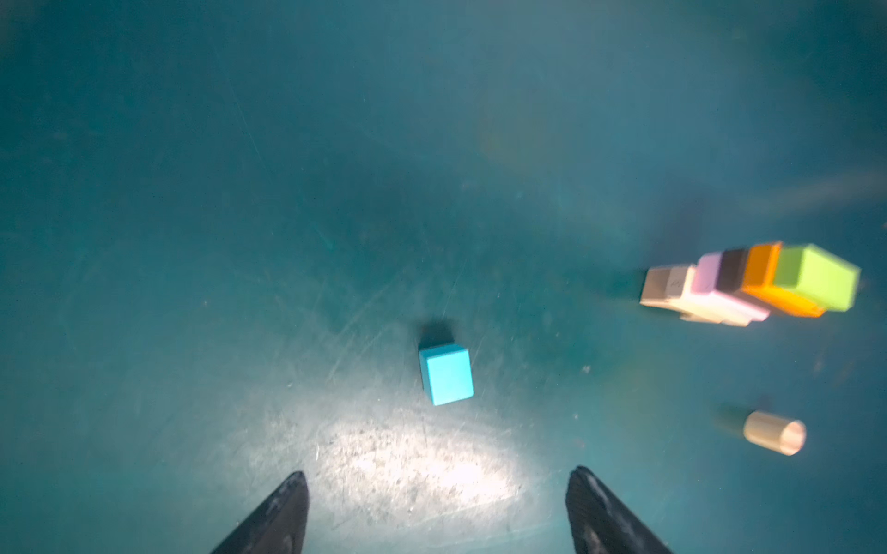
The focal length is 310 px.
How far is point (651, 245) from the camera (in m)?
0.279
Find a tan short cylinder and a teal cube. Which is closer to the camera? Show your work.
Tan short cylinder: pixel (777, 433), depth ≈ 29.2 cm
Teal cube: pixel (448, 382), depth ≈ 20.7 cm
Comparison: 20.7 < 29.2
Closer: teal cube
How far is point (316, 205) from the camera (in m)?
0.208
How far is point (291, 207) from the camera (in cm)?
20.5
